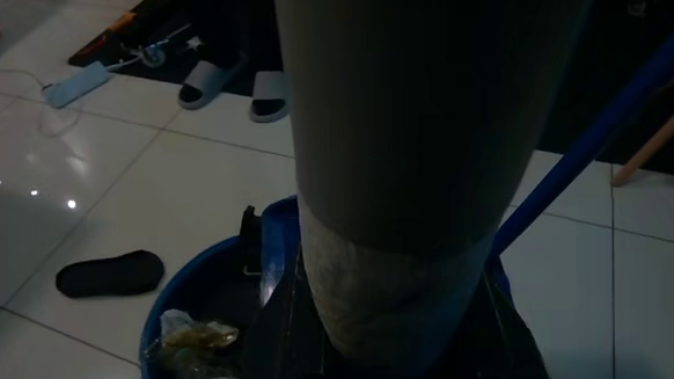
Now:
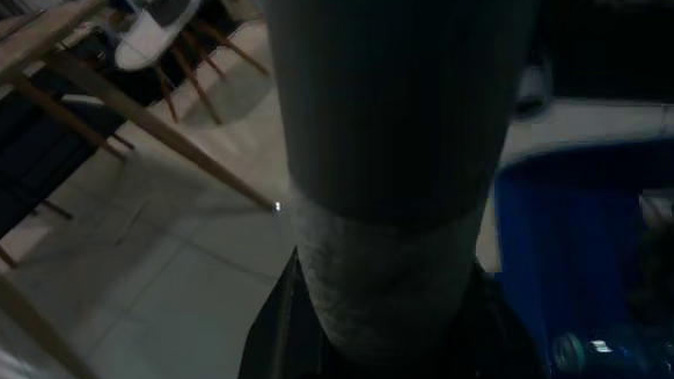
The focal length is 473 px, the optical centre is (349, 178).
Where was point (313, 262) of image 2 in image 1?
on the gripper
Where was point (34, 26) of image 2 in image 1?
out of view
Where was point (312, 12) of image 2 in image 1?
on the gripper
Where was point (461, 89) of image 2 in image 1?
on the gripper
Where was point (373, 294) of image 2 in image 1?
on the gripper
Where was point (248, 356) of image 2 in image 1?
on the gripper
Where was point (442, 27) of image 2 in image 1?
on the gripper
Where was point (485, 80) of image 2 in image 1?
on the gripper
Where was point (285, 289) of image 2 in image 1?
on the gripper
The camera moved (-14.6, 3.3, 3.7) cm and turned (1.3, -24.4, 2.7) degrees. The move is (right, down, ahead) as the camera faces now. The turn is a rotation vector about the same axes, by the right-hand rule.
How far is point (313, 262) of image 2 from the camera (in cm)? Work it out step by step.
In image 1: it moves with the camera, so can't triangulate
Estimated depth: about 5.9 cm
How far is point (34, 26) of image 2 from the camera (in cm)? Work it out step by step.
In image 1: out of view, so can't triangulate
Estimated depth: about 110.1 cm
